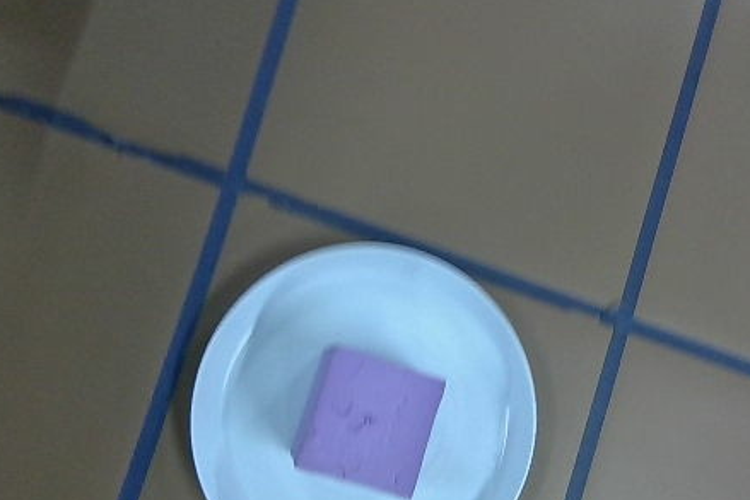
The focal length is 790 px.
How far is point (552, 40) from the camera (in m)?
0.467
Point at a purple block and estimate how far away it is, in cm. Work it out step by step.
Pixel: (369, 424)
Opposite edges: (349, 480), (386, 360)
Size in pixels = sqrt((386 - 349)^2 + (480 - 360)^2) = 126 px
Physical size ≈ 6.0 cm
Depth = focal length * physical size / size in pixels = 790 * 6.0 / 126 = 37.6 cm
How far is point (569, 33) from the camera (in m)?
0.470
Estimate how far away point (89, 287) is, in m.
0.412
